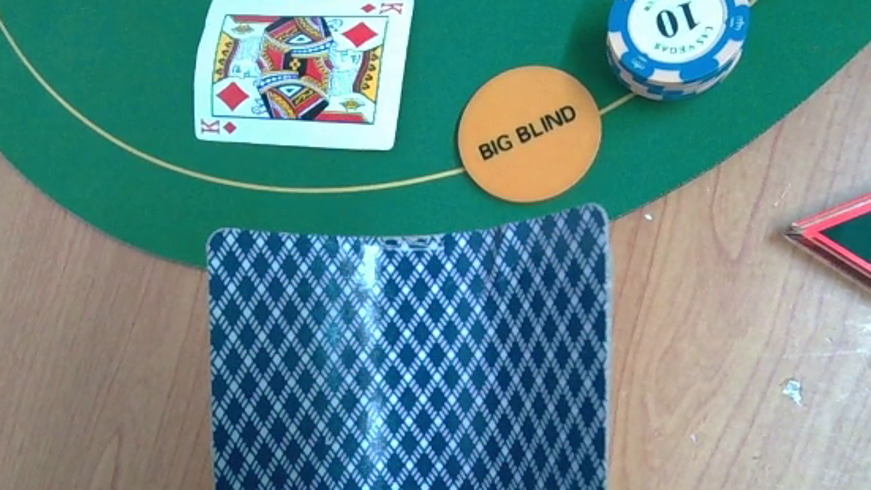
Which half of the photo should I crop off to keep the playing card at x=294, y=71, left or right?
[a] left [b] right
[b]
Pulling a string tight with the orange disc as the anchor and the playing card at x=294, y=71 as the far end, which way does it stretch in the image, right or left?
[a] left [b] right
[a]
